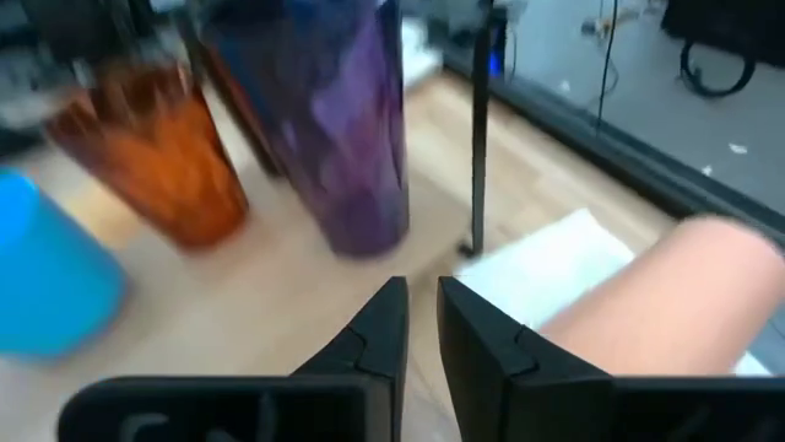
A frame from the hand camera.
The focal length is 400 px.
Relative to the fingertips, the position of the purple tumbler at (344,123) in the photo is higher.
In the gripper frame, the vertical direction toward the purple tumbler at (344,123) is up.
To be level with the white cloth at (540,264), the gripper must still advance 17.1 cm.
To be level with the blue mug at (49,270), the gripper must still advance 10.6 cm.
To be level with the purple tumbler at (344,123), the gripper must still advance 9.9 cm.
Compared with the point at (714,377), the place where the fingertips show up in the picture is higher.
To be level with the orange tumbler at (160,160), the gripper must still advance 13.7 cm.
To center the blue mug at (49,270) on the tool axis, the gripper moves 20.5 cm to the left and 4.9 cm down.
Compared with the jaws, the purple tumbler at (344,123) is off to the left.
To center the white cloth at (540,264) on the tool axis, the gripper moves 10.2 cm to the right and 7.7 cm down.
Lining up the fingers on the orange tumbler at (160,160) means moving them 14.7 cm to the left and 0.8 cm up.
